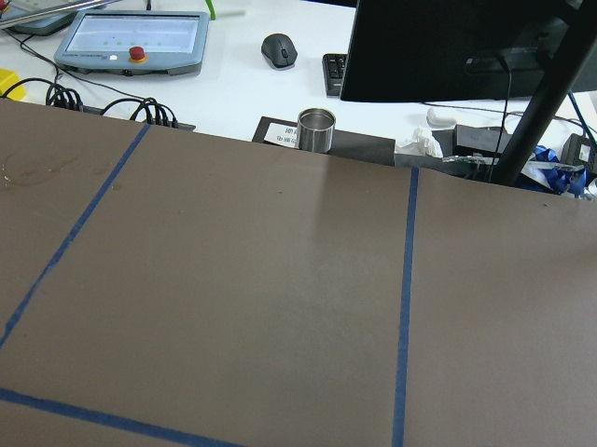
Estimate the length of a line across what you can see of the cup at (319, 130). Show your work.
Physical size: about 5.5 cm
Edge pixels: (296, 127), (332, 132)
Size in the image = sqrt((332 - 296)^2 + (132 - 127)^2) = 36 px
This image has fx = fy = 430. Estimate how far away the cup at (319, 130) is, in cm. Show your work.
Distance = focal length * physical size / size in the image = 430 * 5.5 / 36 = 65.7 cm
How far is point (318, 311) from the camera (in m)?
0.468
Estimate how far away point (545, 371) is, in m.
0.440
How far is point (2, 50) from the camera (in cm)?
92.3
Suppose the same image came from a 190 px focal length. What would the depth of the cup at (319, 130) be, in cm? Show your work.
Distance = focal length * physical size / size in the image = 190 * 5.5 / 36 = 29.0 cm
